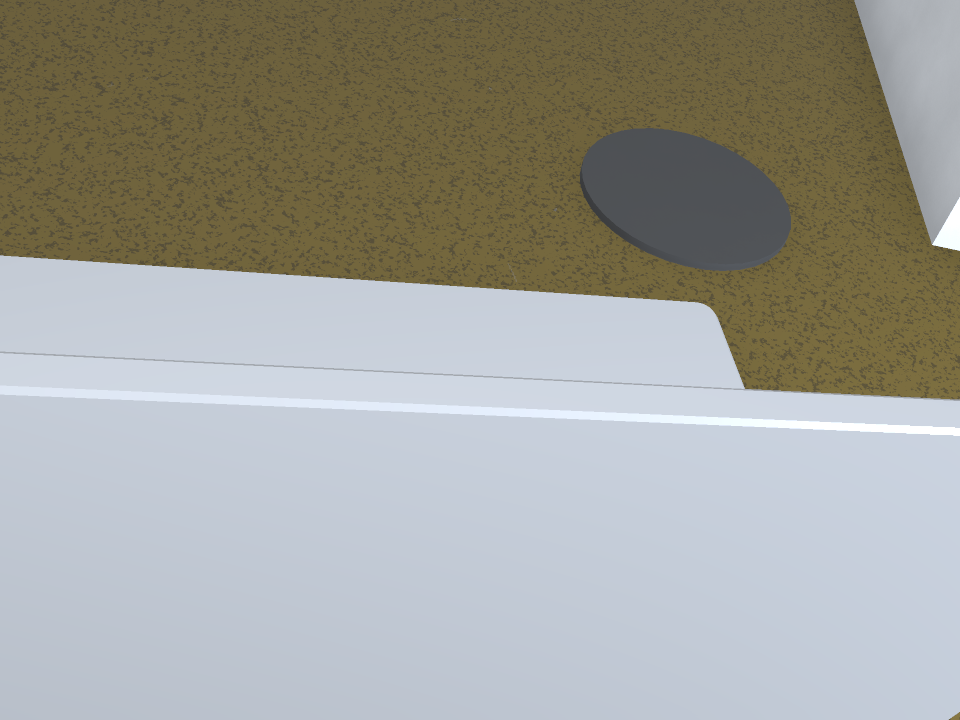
* **farther item, the coaster at [685, 199] vs the point at [381, 667]:** The coaster at [685, 199]
* **viewer distance to the laptop at [450, 510]:** 24.4 cm
* **3D distance between the laptop at [450, 510] and the coaster at [685, 199]:** 40.0 cm
* **the point at [919, 404] distance from lens:** 24.1 cm
